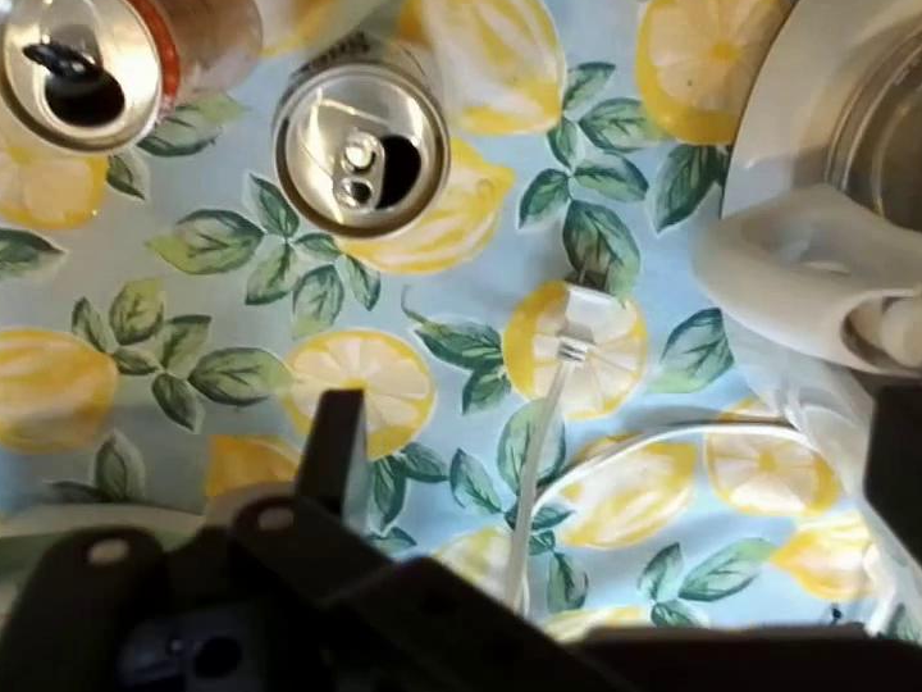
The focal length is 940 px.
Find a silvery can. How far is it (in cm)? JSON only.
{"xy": [119, 36], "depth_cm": 27.4}
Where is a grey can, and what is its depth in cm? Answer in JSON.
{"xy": [359, 126], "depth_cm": 28.7}
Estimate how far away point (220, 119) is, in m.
0.437
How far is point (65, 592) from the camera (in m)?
0.100
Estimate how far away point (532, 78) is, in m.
0.431
